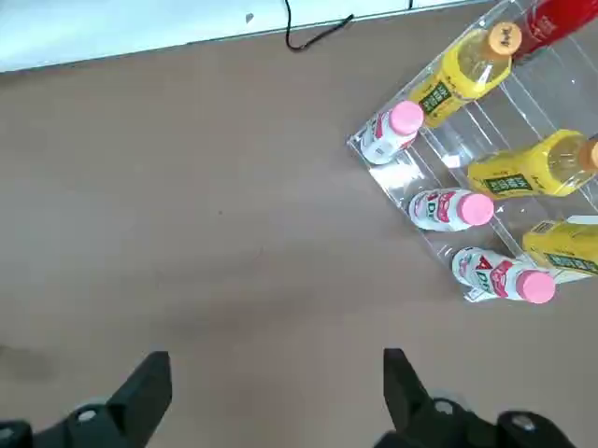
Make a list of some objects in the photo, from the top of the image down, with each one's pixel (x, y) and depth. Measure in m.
yellow bottle: [480, 61], 0.349 m
clear plastic tray: [554, 90], 0.565 m
white bottle pink cap: [406, 118], 0.427 m
yellow bottle: [563, 161], 0.357 m
white bottle pink cap: [475, 209], 0.428 m
yellow bottle: [569, 245], 0.434 m
white bottle pink cap: [534, 287], 0.430 m

